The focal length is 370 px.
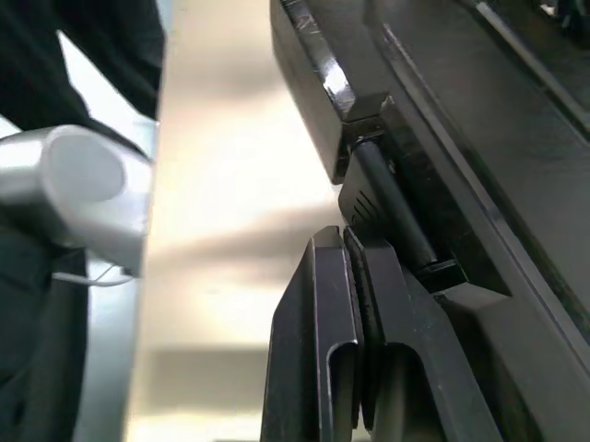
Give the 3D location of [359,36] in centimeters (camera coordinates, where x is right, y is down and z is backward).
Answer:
(2.0, -5.4, -10.6)

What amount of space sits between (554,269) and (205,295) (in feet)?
0.303

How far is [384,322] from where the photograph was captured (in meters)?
0.062

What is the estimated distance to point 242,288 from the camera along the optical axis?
0.116m

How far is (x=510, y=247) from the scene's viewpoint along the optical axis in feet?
0.246

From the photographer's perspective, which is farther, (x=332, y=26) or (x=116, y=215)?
(x=116, y=215)

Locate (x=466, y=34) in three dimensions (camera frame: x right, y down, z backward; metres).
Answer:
(0.054, -0.057, -0.109)

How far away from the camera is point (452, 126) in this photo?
3.56 inches

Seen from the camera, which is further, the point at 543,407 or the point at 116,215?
the point at 116,215

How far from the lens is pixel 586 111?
9.3 centimetres

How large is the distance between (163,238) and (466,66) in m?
0.109

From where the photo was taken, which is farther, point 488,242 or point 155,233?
point 155,233

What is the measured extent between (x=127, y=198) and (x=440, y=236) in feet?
0.995

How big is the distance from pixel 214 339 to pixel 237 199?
48mm

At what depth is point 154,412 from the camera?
10.1 cm

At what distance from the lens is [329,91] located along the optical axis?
9.9cm

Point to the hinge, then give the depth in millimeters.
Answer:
(387, 197), 90 millimeters

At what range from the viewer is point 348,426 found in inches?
2.37
